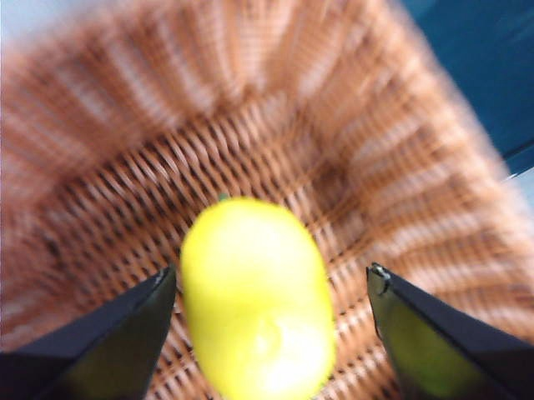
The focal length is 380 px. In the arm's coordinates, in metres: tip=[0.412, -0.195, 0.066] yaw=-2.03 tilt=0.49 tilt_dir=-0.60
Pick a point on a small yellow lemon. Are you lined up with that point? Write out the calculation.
Small yellow lemon: at (257, 301)
Where the gripper would land: (273, 276)
Gap right in the picture ~ -0.005 m
Gap up in the picture ~ -0.007 m
Picture right, in the arm's axes = (cos(yaw), sin(yaw)) = (cos(-2.03), sin(-2.03)) = (-0.443, -0.896)
Picture up, in the arm's axes = (-sin(yaw), cos(yaw)) = (0.896, -0.443)
Move = gap right * picture right + gap up * picture up = -0.005 * (-0.443, -0.896) + (-0.007) * (0.896, -0.443) = (-0.004, 0.008) m
New position = tip + move = (0.412, -0.195) + (-0.004, 0.008) = (0.408, -0.187) m
Distance to move = sqrt((-0.004)**2 + 0.008**2) = 0.009 m
Lined up (within 0.02 m)? 0.009 < 0.02, so yes
